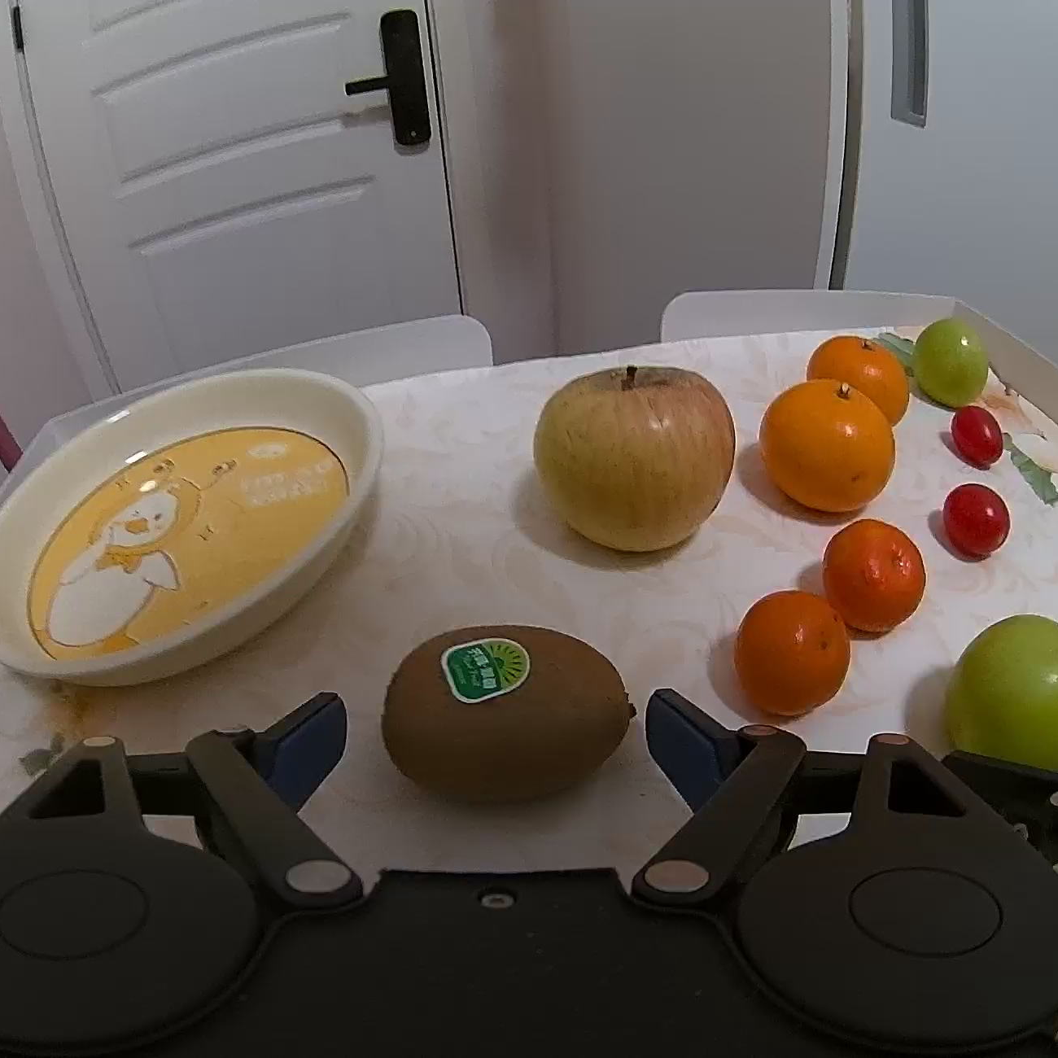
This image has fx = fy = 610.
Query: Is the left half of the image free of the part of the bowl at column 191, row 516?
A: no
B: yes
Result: A
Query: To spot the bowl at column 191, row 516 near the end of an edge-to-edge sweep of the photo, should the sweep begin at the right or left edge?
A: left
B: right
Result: B
